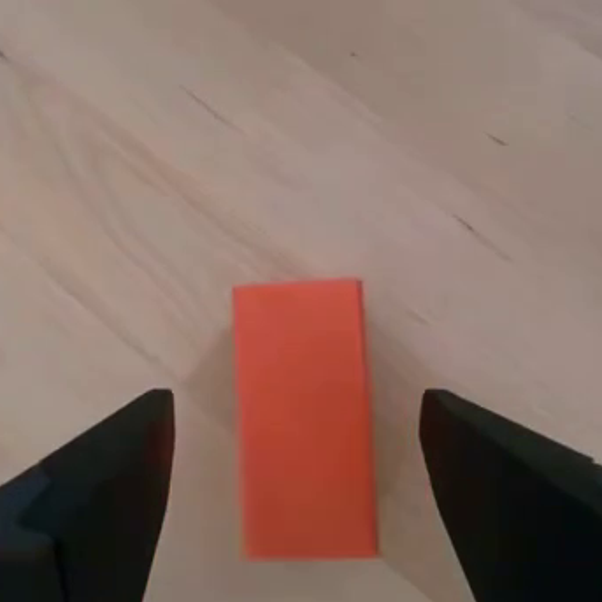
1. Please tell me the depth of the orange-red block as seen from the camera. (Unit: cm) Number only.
12.1
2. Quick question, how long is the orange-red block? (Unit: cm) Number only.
5.8
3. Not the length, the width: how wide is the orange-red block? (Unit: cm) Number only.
2.8
